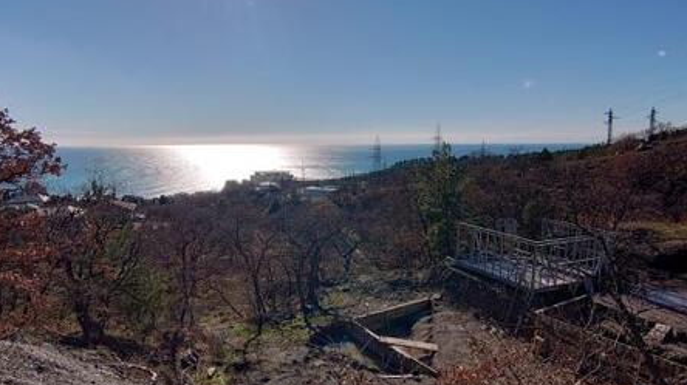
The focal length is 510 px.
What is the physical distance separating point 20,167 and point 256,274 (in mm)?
12646

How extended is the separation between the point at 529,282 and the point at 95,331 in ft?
44.0

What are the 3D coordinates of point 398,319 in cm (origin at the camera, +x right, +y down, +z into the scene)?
(202, 473, 1882)

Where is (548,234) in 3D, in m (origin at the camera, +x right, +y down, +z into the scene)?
(7.58, 1.58, 19.20)

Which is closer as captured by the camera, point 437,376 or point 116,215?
point 437,376

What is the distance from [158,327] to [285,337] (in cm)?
450

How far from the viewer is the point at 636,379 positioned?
6955mm

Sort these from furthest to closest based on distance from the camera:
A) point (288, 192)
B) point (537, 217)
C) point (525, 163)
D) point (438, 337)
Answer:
point (288, 192)
point (525, 163)
point (537, 217)
point (438, 337)

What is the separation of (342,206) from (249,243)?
18.8m

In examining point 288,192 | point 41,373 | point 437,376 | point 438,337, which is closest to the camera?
point 41,373

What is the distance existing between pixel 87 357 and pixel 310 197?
40.2 metres

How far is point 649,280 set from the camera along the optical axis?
17.0 m

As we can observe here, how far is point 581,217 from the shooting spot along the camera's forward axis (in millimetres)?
19893

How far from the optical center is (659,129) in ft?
135

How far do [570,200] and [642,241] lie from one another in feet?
10.7

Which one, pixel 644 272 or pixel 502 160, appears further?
pixel 502 160

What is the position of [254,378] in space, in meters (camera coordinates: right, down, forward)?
(-2.54, 5.29, 14.14)

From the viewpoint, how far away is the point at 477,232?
721 inches

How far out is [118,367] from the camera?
33.1ft

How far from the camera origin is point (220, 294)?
23.7 meters

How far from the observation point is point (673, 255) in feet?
60.9

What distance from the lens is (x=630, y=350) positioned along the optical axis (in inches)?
445

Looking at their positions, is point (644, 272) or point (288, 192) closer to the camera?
point (644, 272)
